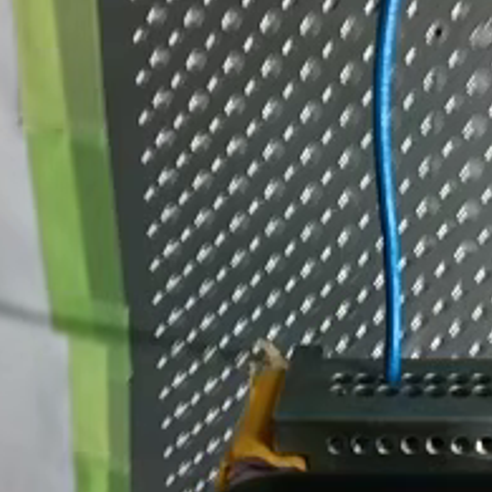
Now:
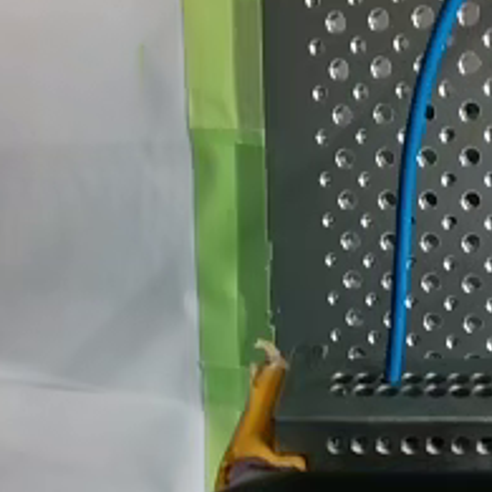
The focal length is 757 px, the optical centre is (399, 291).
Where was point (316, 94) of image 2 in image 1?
[167, 453]
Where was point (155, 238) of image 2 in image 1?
out of view
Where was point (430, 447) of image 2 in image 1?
moved
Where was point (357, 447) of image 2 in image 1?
moved
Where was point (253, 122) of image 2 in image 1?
[120, 461]
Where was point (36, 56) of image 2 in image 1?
out of view
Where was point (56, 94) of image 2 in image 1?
out of view
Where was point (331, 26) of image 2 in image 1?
[179, 414]
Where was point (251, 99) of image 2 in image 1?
[118, 446]
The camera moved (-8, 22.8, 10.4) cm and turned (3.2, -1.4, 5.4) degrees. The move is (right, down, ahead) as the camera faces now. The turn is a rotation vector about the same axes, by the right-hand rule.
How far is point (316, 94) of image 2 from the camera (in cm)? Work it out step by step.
In image 1: (167, 453)
Lens distortion: small
Corrected for the turn = (167, 453) rotated by (-3.2, 1.4, -5.4) degrees = (202, 517)
Disparity in y = 517 - 94 = 423 px
Pixels from centre = 517 - 291 = 226 px
Depth = (focal length * move down - pixels from centre * move ahead) / disparity = (757 * 22.8 - 226 * 10.4) / 423 = (17259.6 - 2350.4) / 423 = 14909.2 / 423 = 35.2 cm
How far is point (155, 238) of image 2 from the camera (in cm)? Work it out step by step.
In image 1: out of view, so can't triangulate
Estimated depth ~ 40.4 cm
